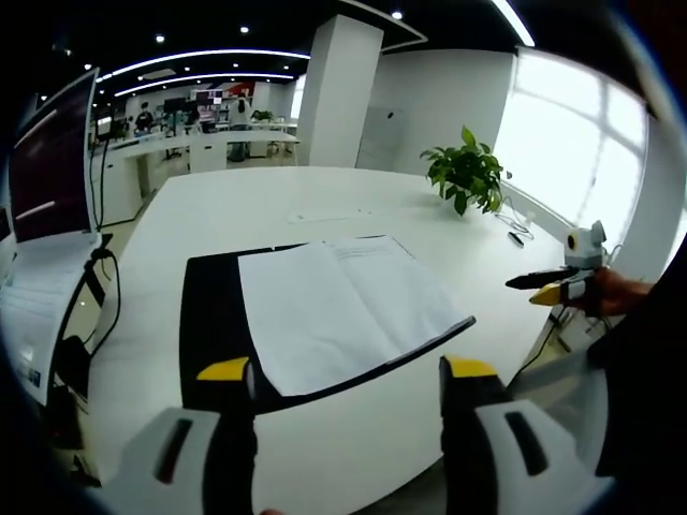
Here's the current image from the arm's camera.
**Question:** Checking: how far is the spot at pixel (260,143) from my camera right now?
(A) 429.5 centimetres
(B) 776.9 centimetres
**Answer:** (A)

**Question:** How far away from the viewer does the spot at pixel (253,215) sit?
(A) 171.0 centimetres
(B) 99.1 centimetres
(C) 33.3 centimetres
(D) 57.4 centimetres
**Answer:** (D)

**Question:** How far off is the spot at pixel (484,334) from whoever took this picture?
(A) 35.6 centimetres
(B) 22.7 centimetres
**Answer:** (A)

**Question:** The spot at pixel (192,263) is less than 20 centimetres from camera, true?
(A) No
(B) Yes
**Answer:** (A)

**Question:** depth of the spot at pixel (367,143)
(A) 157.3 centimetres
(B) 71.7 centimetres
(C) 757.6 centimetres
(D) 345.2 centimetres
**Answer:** (D)

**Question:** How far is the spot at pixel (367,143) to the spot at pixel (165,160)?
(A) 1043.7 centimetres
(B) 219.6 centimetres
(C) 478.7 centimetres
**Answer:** (C)

